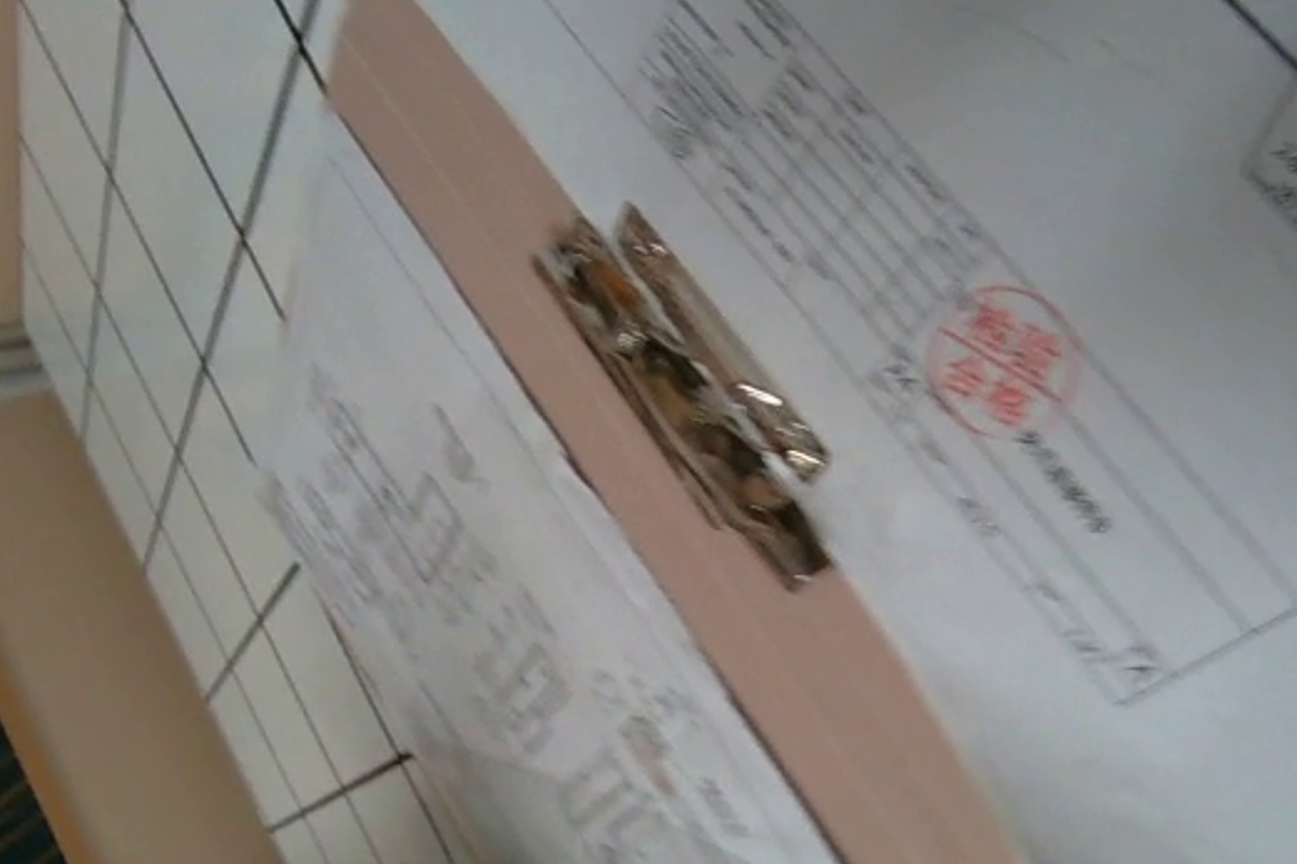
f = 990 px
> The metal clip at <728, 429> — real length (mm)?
About 98 millimeters.
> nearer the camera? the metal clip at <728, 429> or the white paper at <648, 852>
The metal clip.
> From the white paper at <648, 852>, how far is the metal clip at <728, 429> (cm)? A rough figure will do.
About 15 centimeters.
